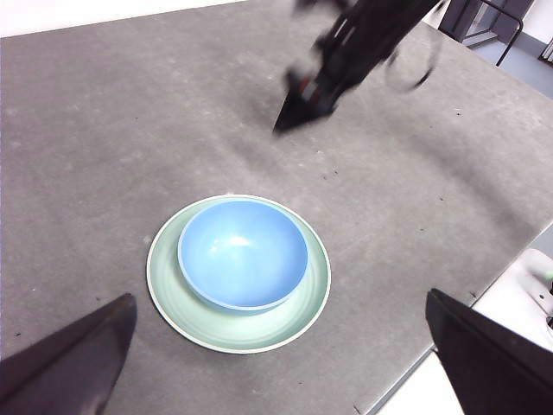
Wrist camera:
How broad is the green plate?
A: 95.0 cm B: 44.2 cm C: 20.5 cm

C

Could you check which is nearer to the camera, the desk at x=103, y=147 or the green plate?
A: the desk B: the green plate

B

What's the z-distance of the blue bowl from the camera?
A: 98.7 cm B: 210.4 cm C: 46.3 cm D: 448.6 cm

C

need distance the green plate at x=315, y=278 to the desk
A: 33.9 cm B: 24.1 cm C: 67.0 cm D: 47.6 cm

A

